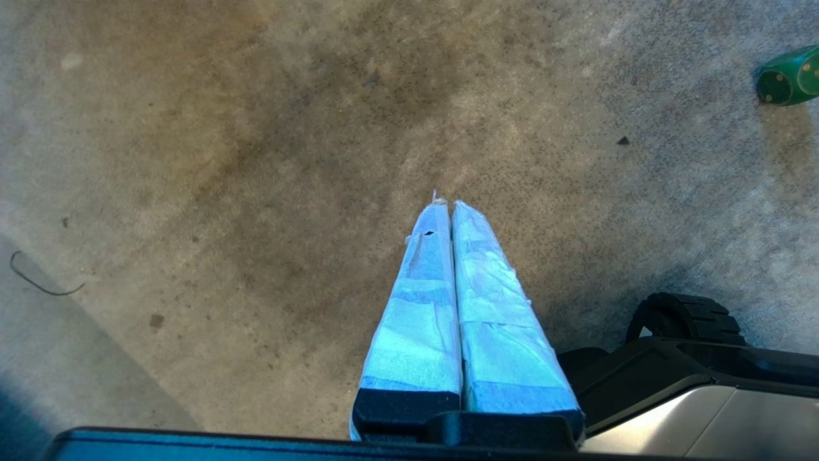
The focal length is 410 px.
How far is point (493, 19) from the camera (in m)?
0.477
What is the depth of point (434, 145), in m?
0.512
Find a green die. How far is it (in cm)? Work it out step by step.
Position in the image: (791, 84)
Edge pixels: (783, 54), (799, 103)
Size in pixels = √((799 - 783)² + (103 - 54)²) = 52 px
Real size ≈ 5.6 cm
Distance = focal length × real size / size in pixels = 410 × 5.6 / 52 = 44.2 cm
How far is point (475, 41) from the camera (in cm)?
48.3
